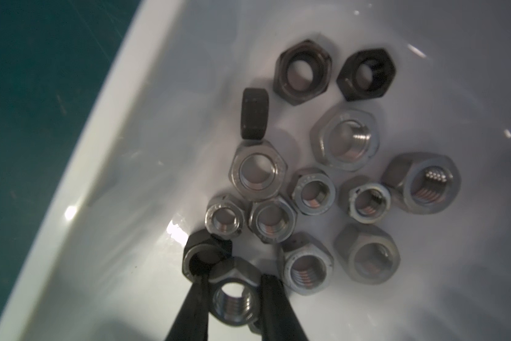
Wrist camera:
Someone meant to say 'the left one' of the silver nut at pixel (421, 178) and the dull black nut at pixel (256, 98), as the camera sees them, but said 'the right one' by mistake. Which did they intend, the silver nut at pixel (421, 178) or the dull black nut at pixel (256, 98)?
the dull black nut
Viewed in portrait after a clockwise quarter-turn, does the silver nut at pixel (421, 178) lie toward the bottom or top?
bottom
